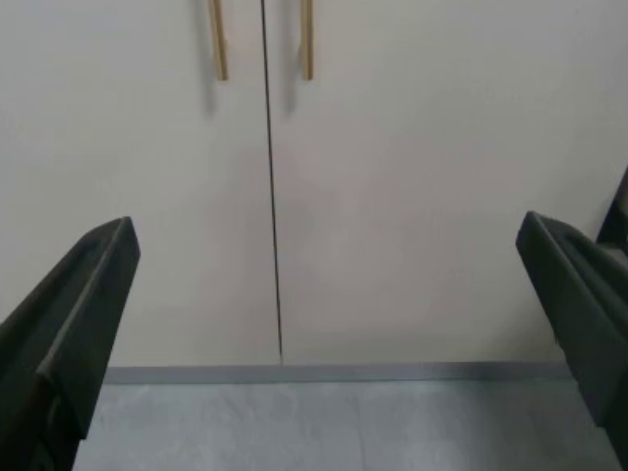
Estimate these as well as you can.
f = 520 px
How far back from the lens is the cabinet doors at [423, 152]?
Roughly 57.3 centimetres.
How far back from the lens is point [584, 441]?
Roughly 80.5 centimetres.
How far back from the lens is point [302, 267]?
Roughly 66.7 centimetres.
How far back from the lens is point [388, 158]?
Roughly 57.7 centimetres.
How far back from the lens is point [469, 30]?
Roughly 49.9 centimetres.
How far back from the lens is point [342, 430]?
Roughly 81.9 centimetres.
